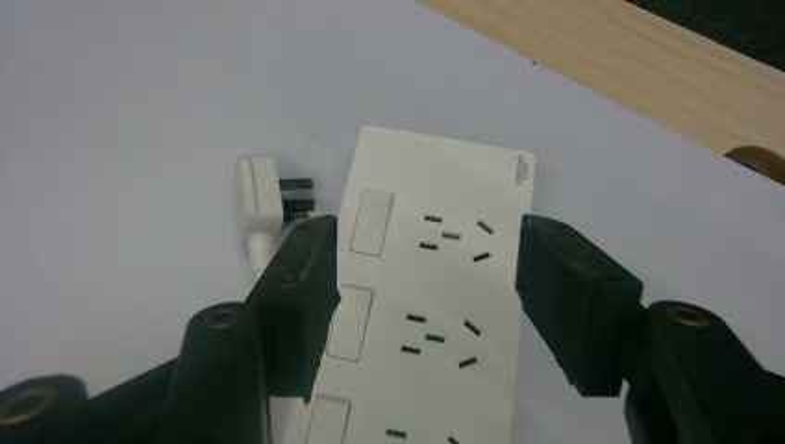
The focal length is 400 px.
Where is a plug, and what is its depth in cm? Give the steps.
Pixel: (276, 200)
Edge pixels: (239, 218), (311, 210)
Size in pixels = √((311 - 239)² + (218 - 210)²) = 72 px
True size ≈ 3.2 cm
Distance from the camera = focal length × true size / size in pixels = 400 × 3.2 / 72 = 17.8 cm
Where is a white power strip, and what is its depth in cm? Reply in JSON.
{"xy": [417, 372], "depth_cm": 15.8}
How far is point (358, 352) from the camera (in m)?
0.16
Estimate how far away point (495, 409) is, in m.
0.15
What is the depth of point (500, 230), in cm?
17.6
